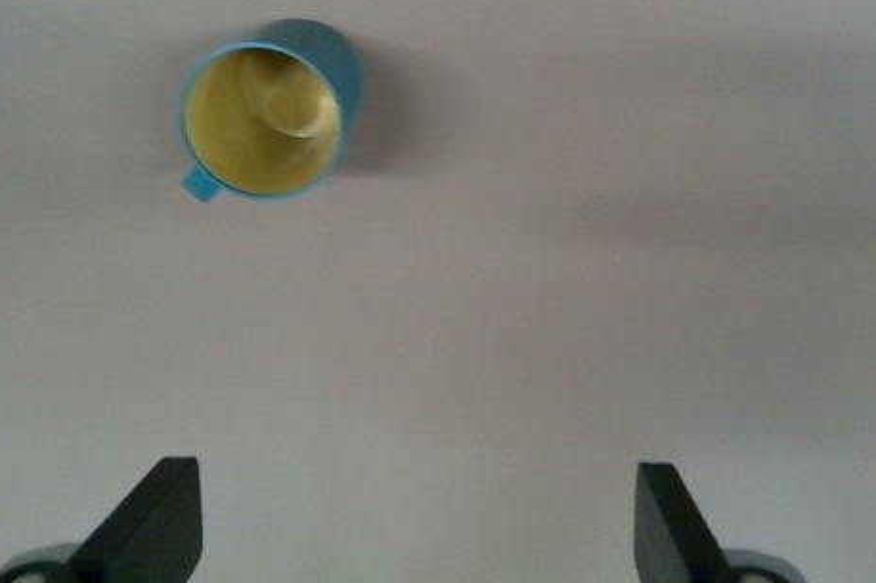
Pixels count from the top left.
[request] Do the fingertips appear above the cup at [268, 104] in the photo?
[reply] no
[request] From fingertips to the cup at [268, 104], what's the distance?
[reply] 34.2 centimetres
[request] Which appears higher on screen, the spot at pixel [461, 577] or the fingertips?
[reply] the fingertips
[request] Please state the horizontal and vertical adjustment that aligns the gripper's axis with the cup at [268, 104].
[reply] 11.5 centimetres to the left, then 8.9 centimetres up
